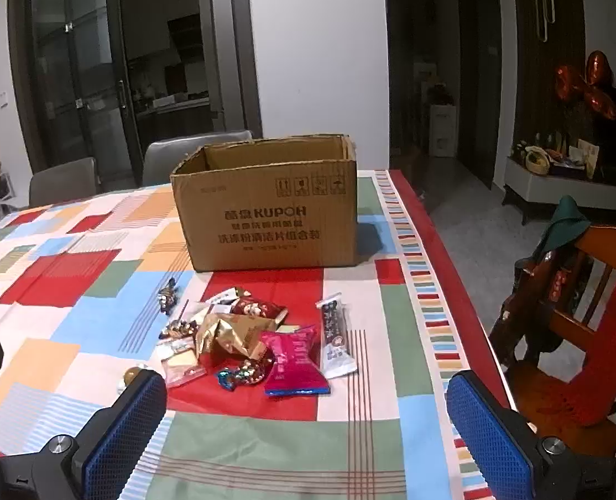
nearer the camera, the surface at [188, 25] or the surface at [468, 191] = the surface at [468, 191]
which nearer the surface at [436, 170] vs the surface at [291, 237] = the surface at [291, 237]
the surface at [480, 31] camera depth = 2.4 m
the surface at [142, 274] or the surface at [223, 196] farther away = the surface at [142, 274]
